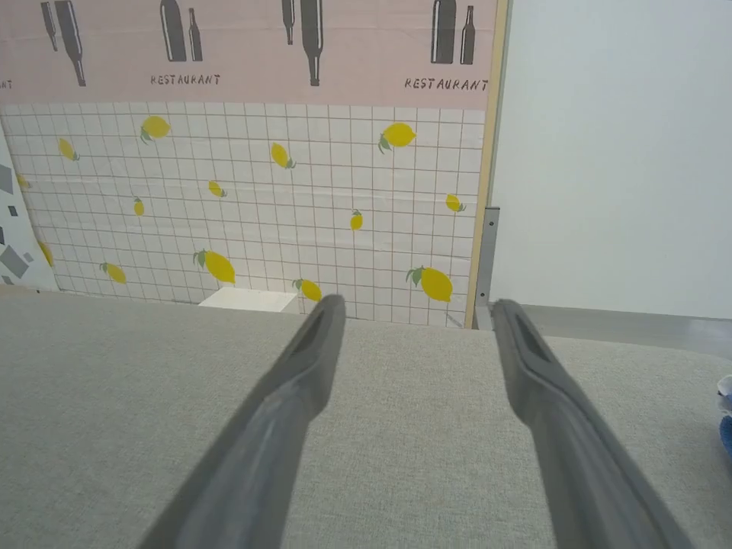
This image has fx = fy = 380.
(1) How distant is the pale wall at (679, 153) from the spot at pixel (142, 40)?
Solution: 128.9 centimeters
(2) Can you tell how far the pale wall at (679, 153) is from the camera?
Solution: 83.0 centimeters
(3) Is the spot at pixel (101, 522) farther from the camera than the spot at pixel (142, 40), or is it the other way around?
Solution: the spot at pixel (142, 40)
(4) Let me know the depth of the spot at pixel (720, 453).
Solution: 25.7 centimeters
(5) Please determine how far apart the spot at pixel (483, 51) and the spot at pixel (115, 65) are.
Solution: 84.6 centimeters
